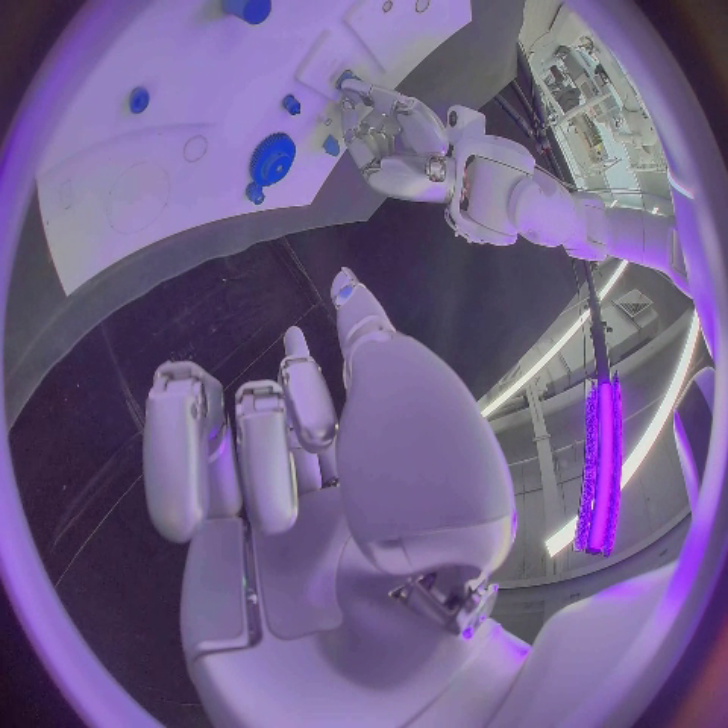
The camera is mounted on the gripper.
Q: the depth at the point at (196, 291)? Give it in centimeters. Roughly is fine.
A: Roughly 59 centimeters from the viewpoint.
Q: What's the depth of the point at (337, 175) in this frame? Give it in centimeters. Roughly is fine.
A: 34 centimeters from the camera.
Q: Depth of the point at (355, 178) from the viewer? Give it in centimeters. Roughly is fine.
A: 39 centimeters, roughly.
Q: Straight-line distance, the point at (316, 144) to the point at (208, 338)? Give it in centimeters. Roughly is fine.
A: 64 centimeters or so.
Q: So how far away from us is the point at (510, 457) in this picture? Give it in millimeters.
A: Maybe 2118 millimeters.
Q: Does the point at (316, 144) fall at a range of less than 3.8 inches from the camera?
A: No
